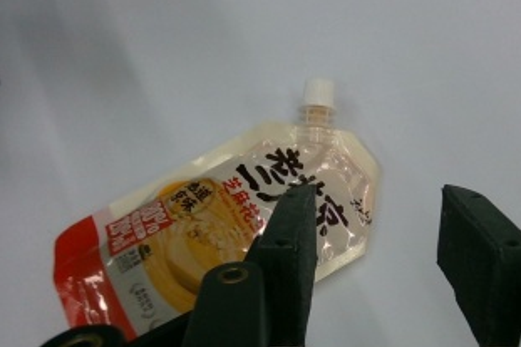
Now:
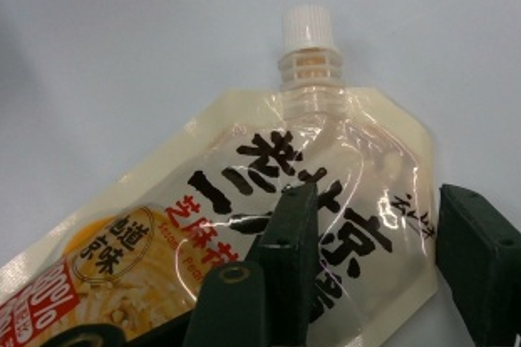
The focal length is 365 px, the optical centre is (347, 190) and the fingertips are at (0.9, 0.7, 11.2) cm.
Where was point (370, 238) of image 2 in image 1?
[337, 216]
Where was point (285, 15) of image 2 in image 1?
[307, 82]
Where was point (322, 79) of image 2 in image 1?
[322, 124]
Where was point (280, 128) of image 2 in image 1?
[293, 147]
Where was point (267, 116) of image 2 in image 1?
[286, 138]
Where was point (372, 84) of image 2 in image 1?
[352, 130]
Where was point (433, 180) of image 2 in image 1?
[376, 194]
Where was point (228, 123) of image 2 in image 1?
[262, 138]
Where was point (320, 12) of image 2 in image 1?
[329, 84]
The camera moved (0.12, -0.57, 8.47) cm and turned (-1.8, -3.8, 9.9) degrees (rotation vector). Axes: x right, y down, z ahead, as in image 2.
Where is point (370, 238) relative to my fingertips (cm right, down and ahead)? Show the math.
Match in image 1: (337, 216)
Lens distortion: small
With the camera's turn undone = (337, 216) rotated by (1.8, 3.8, -9.9) degrees = (365, 204)
Shift in y = 204 - 238 = -34 px
Pixels from centre = 204 - 190 = 14 px
Depth = (focal length · move down - pixels from centre · move ahead) / shift = (365 · (-0.57) - 14 · 8.47) / (-34) = (-208.05 - 118.58) / (-34) = -326.63 / (-34) = 9.6 cm
Right of the camera = (x - centre x) · depth / focal length = (370 - 347) · 9.6 / 365 = 0.6 cm
Down from the camera = (y - centre y) · depth / focal length = (238 - 190) · 9.6 / 365 = 1.3 cm
Offset = (right, down, depth) - fingertips = (0.6, 1.3, 9.6) - (0.9, 0.7, 11.2) = (-0.3, 0.6, -1.6) cm
If I closed now, would that point be between the fingertips? yes
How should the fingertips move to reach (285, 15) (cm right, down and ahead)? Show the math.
Match in image 1: (307, 82)
Lens distortion: small
With the camera's turn undone = (307, 82) rotated by (1.8, 3.8, -9.9) degrees = (312, 77)
Shift in y = 77 - 15 = 62 px
Pixels from centre = 77 - 190 = -113 px
Depth = (focal length · move down - pixels from centre · move ahead) / shift = (365 · (-0.57) - (-113) · 8.47) / 62 = (-208.05 - (-957.11)) / 62 = 749.06 / 62 = 12.1 cm
Right of the camera = (x - centre x) · depth / focal length = (285 - 347) · 12.1 / 365 = -2.1 cm
Down from the camera = (y - centre y) · depth / focal length = (15 - 190) · 12.1 / 365 = -5.8 cm
Offset = (right, down, depth) - fingertips = (-2.1, -5.8, 12.1) - (0.9, 0.7, 11.2) = (-3.0, -6.5, 0.9) cm
If I closed now, would that point be between the fingertips? no
